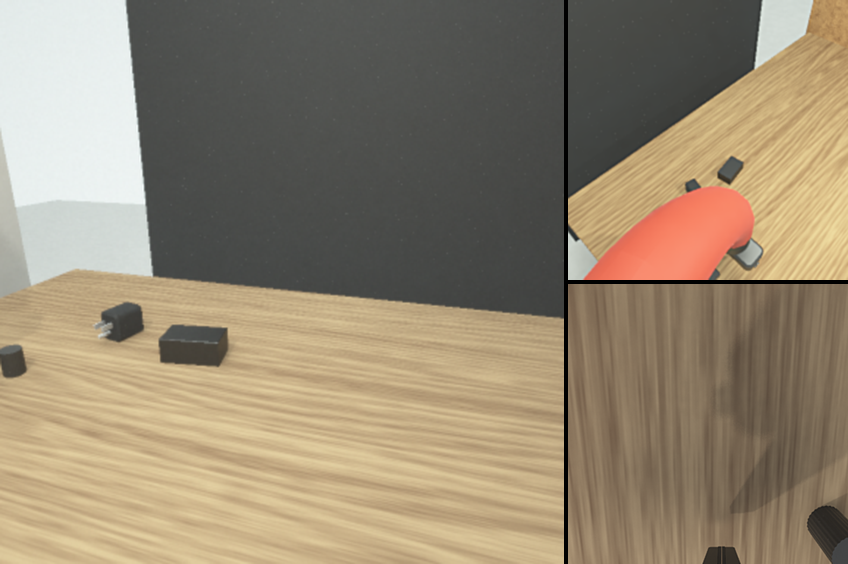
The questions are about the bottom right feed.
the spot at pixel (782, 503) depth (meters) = 0.143
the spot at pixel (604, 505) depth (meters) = 0.137
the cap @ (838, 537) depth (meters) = 0.120
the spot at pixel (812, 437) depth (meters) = 0.135
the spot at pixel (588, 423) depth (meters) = 0.128
